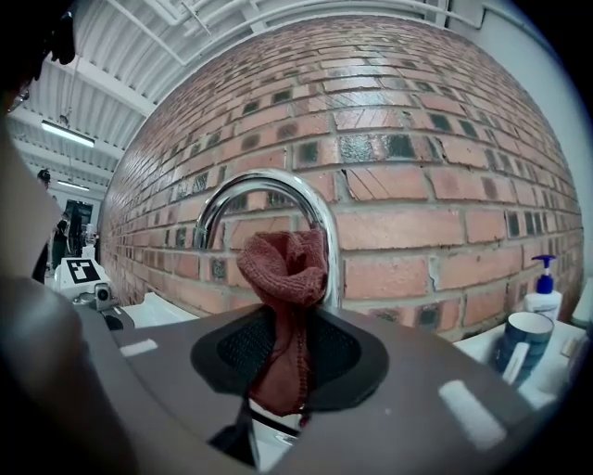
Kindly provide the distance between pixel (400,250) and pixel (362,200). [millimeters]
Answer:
82 millimeters.
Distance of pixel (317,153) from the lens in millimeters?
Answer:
202 millimeters.
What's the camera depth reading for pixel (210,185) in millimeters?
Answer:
263 millimeters.
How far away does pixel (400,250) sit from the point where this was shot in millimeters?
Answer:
155 millimeters.
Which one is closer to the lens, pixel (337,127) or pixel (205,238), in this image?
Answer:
Pixel (205,238).
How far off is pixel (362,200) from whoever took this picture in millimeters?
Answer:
177 millimeters.
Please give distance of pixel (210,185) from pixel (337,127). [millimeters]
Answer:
271 millimeters.
